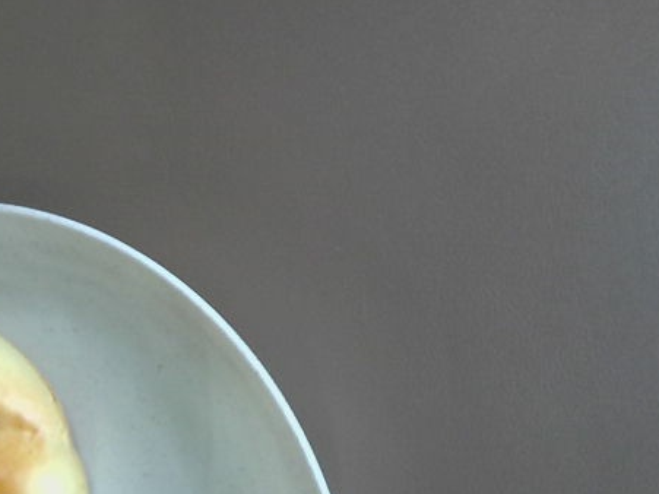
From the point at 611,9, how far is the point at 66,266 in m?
0.157

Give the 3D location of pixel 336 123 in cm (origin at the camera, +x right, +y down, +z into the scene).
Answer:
(0.2, -3.3, 18.2)

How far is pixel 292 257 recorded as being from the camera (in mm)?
181

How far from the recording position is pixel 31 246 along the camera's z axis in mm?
175

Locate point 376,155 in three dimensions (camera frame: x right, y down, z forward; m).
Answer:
(0.012, -0.024, 0.180)

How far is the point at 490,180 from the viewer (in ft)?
0.581

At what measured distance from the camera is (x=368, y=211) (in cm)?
18.0

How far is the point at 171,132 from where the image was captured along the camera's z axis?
187 mm

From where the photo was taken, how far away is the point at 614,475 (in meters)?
0.170

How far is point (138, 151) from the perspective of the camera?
7.40 inches

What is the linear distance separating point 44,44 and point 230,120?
0.204ft

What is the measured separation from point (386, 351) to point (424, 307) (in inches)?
0.59

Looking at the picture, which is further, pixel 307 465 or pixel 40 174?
pixel 40 174

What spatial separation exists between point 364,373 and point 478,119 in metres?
0.073

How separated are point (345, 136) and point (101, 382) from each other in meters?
0.095

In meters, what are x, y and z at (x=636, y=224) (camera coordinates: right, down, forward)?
(0.076, -0.006, 0.173)

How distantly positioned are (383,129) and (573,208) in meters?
0.052

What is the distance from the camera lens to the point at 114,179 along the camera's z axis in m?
0.188

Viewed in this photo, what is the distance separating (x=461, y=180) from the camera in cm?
17.8
